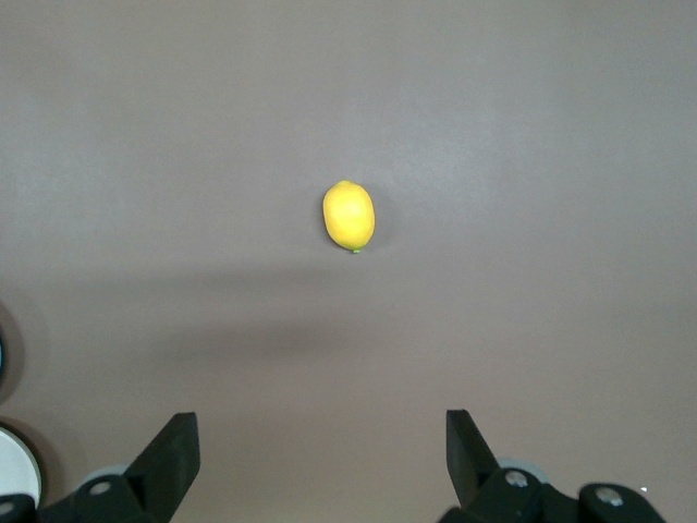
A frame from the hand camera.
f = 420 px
### Horizontal alignment with the yellow lemon requires moving which way, left or right? Answer in a sentence.
To line up with the yellow lemon, the gripper must shift right.

### How far must I push the gripper forward so the fingertips line up with the yellow lemon, in centimetres? Answer in a sentence.
Along the gripper's pointing direction, the yellow lemon lies ahead of the fingertips by 36cm.

### Robot, how far up or down in your own frame do you need to shift to line up with the yellow lemon, in centimetres? Answer in a sentence.
In the tool frame, the up-or-down offset from the tool line to the yellow lemon is 8cm up.

